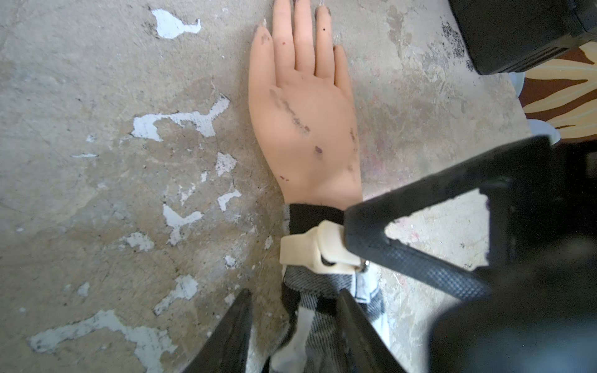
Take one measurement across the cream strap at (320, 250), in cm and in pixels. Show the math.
Actual size ≈ 2.3 cm
Edge pixels: (320, 223), (320, 273)
Size in the image = 273 - 223 = 50 px
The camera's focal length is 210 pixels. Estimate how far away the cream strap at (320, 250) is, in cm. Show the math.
Distance = focal length × actual size / size in the image = 210 × 2.3 / 50 = 9.7 cm
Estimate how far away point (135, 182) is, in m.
0.12
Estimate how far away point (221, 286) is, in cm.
12.9
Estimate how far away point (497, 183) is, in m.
0.08
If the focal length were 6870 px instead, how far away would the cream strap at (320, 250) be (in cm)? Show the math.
Distance = focal length × actual size / size in the image = 6870 × 2.3 / 50 = 316.0 cm
